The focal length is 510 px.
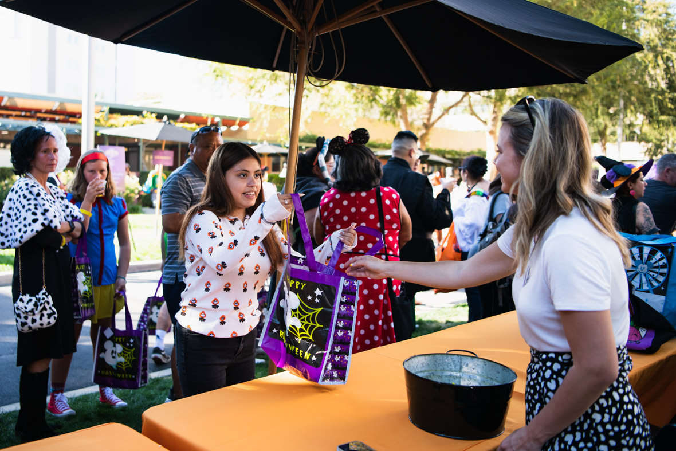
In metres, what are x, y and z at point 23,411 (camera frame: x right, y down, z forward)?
(-1.90, 1.12, 3.05)

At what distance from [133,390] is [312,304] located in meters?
2.89

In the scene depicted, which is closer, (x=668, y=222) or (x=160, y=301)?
(x=160, y=301)

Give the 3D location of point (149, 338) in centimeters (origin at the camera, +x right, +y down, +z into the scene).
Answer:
(-206, 123, 554)

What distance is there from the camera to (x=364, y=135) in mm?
3699

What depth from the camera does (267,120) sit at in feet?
76.5

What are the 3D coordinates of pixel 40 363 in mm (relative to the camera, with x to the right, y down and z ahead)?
(-1810, 838, 3088)

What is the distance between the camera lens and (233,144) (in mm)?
2436

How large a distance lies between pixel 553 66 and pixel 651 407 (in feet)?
5.86

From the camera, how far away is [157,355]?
4.71m

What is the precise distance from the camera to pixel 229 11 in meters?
3.05

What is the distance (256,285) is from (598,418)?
1.53 m

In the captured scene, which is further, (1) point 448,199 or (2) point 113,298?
(1) point 448,199

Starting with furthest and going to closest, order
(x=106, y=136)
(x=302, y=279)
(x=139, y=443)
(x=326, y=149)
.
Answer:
(x=106, y=136), (x=326, y=149), (x=302, y=279), (x=139, y=443)

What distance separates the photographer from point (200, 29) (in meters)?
3.13

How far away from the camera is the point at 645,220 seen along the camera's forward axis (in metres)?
4.36

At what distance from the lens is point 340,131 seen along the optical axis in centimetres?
2645

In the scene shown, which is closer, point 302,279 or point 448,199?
point 302,279

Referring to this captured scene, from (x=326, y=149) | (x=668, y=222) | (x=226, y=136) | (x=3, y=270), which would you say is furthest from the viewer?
(x=226, y=136)

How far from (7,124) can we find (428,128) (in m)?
14.5

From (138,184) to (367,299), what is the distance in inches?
695

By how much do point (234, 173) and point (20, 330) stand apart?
170cm

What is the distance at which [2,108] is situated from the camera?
1844cm
